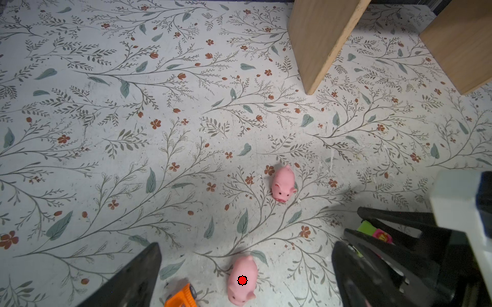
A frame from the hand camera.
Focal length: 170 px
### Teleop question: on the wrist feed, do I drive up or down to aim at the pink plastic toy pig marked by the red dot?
Down.

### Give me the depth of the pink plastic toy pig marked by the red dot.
19.2 cm.

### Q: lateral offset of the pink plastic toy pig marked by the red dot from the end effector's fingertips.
Left 0.3 cm.

